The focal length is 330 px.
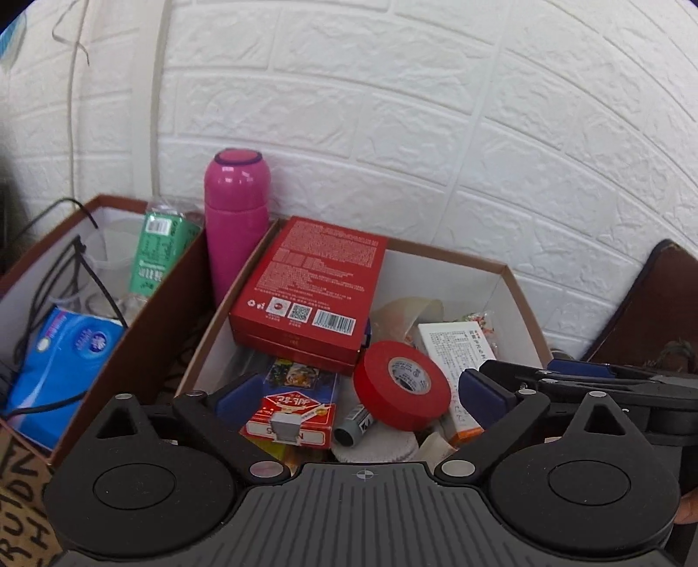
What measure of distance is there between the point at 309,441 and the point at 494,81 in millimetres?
334

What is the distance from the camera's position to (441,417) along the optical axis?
237 mm

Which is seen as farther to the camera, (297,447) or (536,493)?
(297,447)

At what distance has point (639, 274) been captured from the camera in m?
0.345

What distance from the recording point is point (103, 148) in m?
0.274

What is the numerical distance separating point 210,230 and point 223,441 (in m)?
0.254

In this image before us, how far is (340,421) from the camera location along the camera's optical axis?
0.201 metres

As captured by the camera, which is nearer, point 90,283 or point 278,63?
point 278,63

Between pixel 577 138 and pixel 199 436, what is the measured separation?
382mm

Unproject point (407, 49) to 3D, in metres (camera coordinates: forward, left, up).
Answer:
(0.227, -0.040, 0.220)

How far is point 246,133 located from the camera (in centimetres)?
28.0

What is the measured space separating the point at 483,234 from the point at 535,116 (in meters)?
0.143

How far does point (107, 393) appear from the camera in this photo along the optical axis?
0.164 m

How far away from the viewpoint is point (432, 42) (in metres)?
0.220

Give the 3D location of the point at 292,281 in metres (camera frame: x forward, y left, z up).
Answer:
(0.259, 0.057, 0.013)

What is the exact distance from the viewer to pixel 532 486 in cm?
5.0

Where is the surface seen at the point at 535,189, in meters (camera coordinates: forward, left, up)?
(0.299, -0.184, 0.114)

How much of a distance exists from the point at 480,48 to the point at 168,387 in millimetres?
431

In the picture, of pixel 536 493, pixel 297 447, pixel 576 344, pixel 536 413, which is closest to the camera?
pixel 536 493

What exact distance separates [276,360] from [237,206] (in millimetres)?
137

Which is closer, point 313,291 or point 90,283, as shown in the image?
point 313,291

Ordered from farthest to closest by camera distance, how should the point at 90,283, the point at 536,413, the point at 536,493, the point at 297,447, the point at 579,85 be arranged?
the point at 90,283, the point at 579,85, the point at 297,447, the point at 536,413, the point at 536,493

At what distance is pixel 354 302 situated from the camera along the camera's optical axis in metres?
0.256
